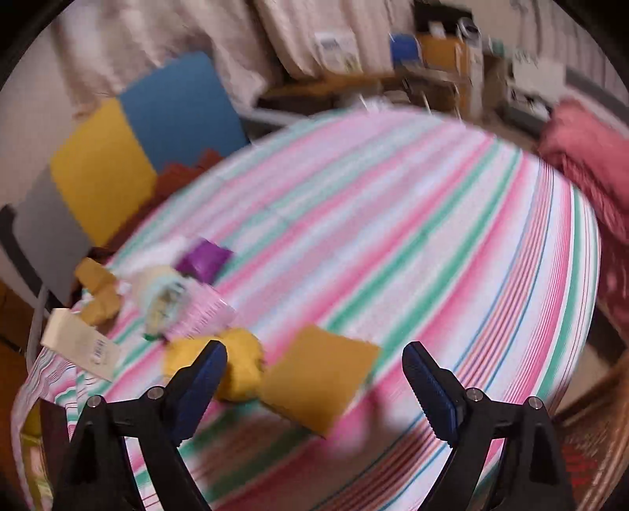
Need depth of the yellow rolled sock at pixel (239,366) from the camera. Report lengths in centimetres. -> 14.8 cm
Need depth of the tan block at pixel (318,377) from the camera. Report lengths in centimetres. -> 14.1 cm
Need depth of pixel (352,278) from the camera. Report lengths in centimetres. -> 22.0 cm
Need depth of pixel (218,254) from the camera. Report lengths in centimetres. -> 25.8 cm
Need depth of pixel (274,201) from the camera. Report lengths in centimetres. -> 32.2 cm
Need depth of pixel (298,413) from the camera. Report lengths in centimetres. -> 13.1 cm
